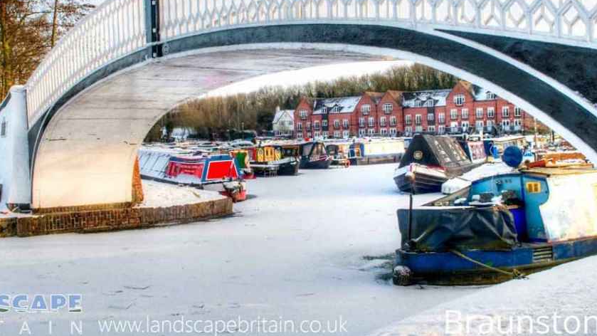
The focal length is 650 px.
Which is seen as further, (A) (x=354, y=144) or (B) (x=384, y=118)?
(B) (x=384, y=118)

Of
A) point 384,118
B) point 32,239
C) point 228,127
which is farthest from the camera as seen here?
point 228,127

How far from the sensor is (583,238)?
28.0 ft

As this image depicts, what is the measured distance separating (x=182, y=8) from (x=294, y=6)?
2219 millimetres

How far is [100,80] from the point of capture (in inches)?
383

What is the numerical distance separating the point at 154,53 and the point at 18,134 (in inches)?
228

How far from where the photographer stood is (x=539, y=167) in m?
9.13

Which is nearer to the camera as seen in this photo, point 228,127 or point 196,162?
point 196,162

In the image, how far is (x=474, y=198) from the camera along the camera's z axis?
9.08m

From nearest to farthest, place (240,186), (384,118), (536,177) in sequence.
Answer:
(536,177), (240,186), (384,118)

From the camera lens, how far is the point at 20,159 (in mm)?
12946

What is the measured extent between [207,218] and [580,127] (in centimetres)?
1132

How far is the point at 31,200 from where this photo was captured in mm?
13036

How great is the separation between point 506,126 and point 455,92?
5662mm

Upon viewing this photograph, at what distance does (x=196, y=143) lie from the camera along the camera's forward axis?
180 feet

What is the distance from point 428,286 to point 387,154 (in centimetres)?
3221

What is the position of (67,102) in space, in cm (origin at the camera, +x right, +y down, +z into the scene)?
(-389, -111, 1102)

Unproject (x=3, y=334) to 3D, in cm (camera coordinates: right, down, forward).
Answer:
(-277, 156, 621)

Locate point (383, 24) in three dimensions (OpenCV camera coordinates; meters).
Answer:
(0.72, -1.21, 5.44)

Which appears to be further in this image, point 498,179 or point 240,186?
point 240,186

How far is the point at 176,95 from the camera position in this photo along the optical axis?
11067 mm

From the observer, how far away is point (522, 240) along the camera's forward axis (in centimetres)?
857

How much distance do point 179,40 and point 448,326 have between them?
477 cm
